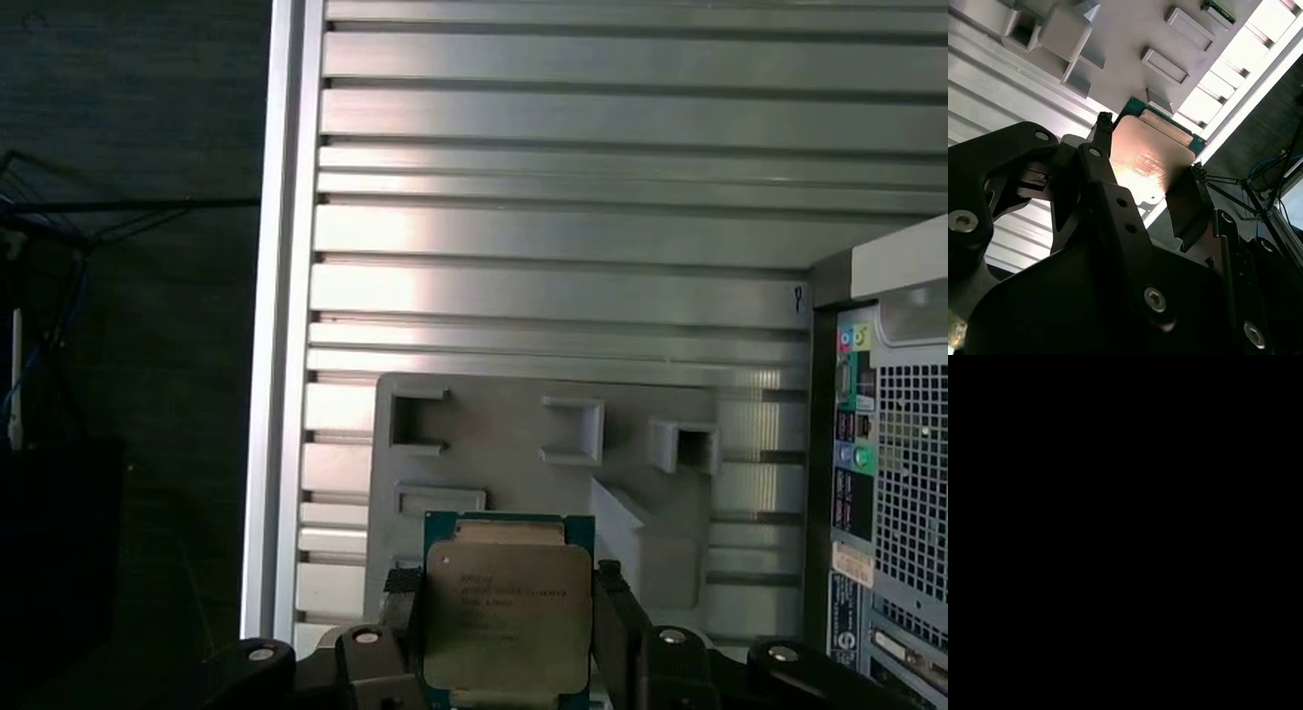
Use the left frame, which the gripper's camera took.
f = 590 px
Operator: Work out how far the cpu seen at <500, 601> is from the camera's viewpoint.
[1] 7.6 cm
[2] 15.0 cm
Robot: [2] 15.0 cm
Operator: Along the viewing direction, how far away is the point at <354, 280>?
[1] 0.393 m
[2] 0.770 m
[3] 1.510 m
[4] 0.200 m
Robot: [1] 0.393 m
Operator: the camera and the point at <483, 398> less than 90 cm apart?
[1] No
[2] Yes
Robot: [2] Yes
